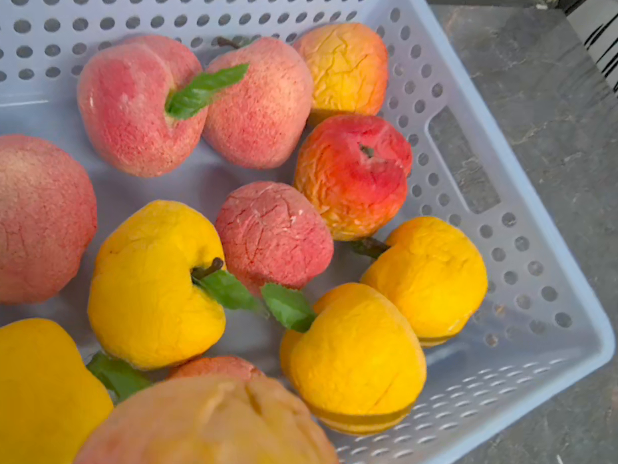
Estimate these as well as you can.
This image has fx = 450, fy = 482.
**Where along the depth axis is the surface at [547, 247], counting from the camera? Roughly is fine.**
The depth is 29 cm.

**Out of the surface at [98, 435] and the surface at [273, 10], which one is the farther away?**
The surface at [273, 10] is further away.

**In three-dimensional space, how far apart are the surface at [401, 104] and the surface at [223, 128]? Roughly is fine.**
Looks like 14 cm.

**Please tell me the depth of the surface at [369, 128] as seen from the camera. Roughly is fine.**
28 cm from the camera.

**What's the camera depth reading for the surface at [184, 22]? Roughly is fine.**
26 cm or so.

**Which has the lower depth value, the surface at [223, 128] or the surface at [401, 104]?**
the surface at [223, 128]

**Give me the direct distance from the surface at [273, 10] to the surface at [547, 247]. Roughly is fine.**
approx 21 cm

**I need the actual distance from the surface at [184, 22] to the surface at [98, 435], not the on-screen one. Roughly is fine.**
Around 25 cm, point to point.

